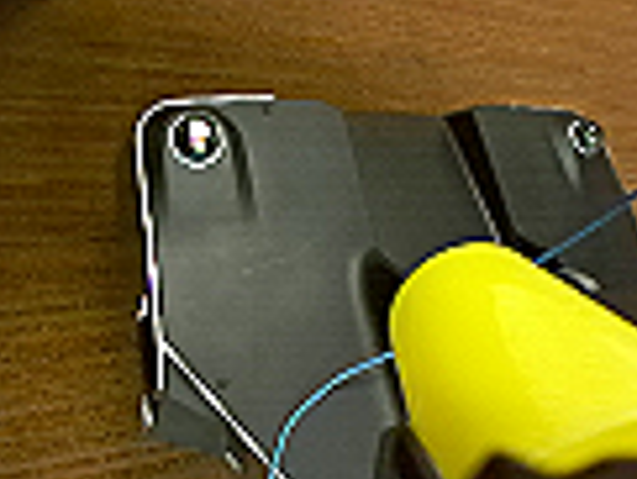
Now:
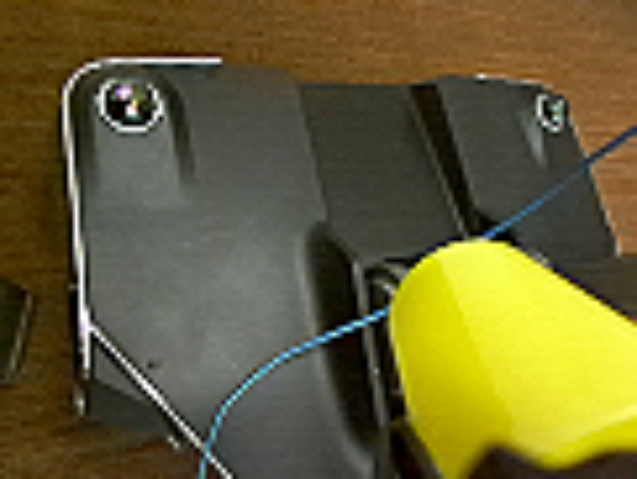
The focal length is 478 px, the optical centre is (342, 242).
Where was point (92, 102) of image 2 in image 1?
[161, 140]
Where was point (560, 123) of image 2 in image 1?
[594, 150]
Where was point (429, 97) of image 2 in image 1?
[465, 126]
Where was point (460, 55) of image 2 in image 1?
[494, 82]
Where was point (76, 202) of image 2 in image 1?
[149, 234]
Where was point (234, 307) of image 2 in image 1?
[294, 330]
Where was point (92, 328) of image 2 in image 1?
[165, 350]
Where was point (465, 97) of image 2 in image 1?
[501, 125]
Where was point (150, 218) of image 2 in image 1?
[215, 246]
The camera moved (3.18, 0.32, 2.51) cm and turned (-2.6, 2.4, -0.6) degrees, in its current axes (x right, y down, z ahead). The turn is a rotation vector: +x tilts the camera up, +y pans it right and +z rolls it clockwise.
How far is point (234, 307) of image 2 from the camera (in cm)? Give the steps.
Match in image 1: (294, 330)
Lens distortion: small
With the camera's turn undone = (294, 330) rotated by (2.6, -2.4, 0.6) degrees = (273, 308)
Shift in x = 273 − 234 = 39 px
Pixels from centre = 273 − 342 = -69 px
Depth = (focal length × move right − pixels from centre × move ahead) / shift = (478 × 3.18 − (-69) × 2.51) / 39 = (1520.04 − (-173.19)) / 39 = 1693.23 / 39 = 43.4 cm
